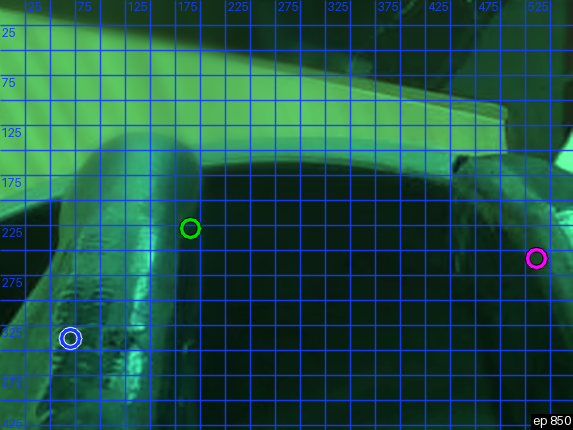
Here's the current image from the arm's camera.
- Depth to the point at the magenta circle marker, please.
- 3.0 in
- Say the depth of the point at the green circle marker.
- 3.2 in
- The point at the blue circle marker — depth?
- 2.5 in
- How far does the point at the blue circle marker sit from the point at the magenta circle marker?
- 1.6 in
